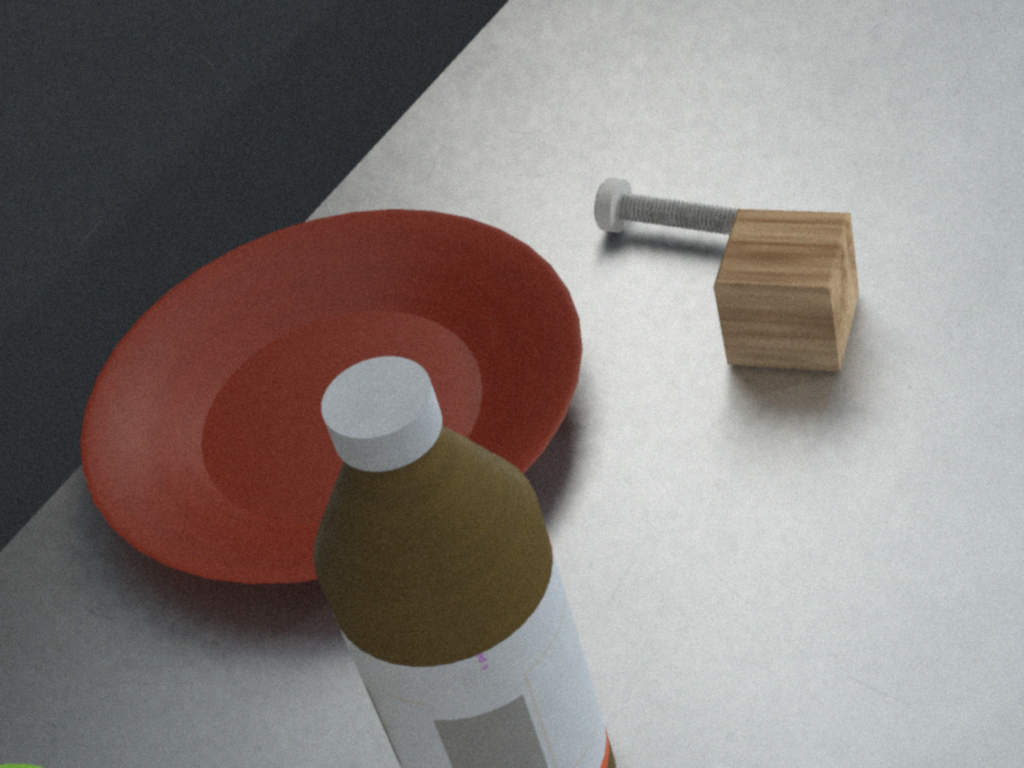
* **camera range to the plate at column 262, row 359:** 0.806 m
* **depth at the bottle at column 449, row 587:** 0.522 m
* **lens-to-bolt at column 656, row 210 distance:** 0.803 m
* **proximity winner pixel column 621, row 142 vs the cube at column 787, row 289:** the cube at column 787, row 289
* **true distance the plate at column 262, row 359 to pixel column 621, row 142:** 0.192 m
